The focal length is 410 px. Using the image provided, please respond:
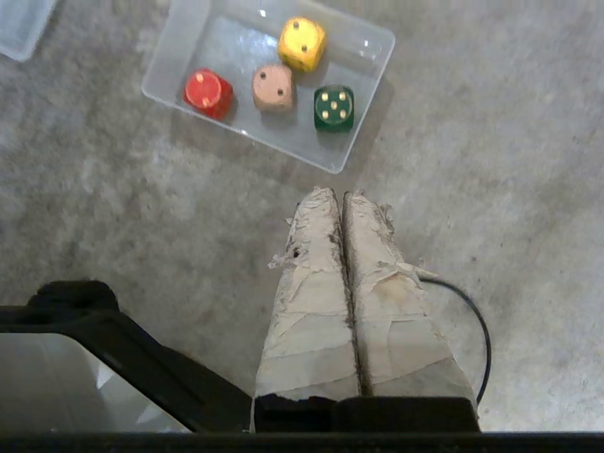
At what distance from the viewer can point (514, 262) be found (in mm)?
544

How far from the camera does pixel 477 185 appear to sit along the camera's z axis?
21.34 inches

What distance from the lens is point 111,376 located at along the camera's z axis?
1.077 ft

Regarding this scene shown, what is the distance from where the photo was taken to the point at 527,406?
0.554 m

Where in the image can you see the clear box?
[301,138]

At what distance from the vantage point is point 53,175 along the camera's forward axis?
576 millimetres

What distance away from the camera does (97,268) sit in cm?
57.8

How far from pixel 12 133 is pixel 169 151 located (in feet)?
0.763

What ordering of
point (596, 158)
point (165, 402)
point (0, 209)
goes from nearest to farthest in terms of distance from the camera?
point (165, 402) → point (596, 158) → point (0, 209)

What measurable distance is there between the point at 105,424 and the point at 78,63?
48.2 centimetres

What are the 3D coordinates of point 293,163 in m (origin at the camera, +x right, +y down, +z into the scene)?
(-0.013, -0.086, 0.556)

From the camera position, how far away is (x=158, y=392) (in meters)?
0.342

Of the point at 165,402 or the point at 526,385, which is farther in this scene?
the point at 526,385

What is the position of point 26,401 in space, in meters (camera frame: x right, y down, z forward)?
(-0.229, 0.145, 0.331)

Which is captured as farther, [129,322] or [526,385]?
[526,385]

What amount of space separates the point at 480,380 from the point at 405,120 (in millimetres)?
374

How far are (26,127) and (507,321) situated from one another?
729 millimetres

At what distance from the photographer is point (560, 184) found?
537 millimetres

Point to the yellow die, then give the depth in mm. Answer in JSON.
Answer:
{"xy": [302, 43], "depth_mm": 494}

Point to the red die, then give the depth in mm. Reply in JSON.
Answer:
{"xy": [207, 92], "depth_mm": 506}
